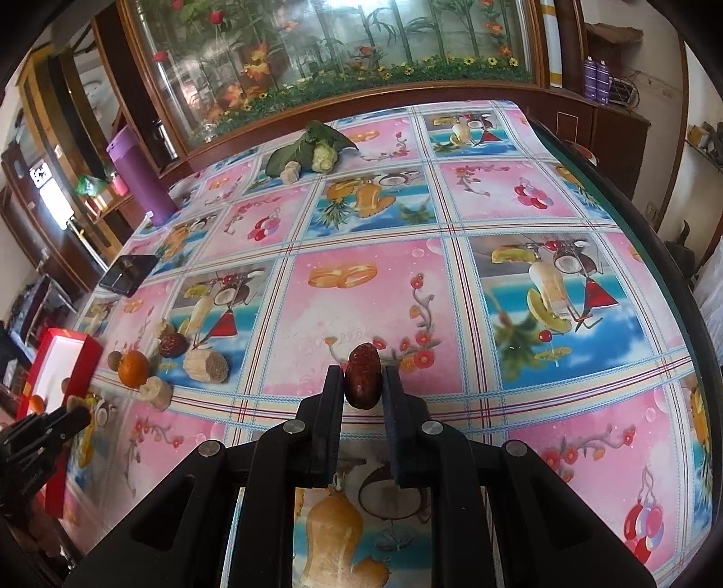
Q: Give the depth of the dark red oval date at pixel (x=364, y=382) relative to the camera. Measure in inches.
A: The dark red oval date at pixel (x=364, y=382) sits about 4.5 inches away.
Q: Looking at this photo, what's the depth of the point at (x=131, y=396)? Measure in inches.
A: I'd estimate 7.3 inches.
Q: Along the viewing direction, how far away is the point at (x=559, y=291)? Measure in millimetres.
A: I'd estimate 159 millimetres.
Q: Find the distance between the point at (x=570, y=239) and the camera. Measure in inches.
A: Approximately 7.3 inches.
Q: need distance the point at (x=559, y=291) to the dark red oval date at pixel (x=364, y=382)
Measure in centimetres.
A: ~15.1 centimetres
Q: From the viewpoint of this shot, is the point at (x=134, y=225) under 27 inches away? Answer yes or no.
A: No.
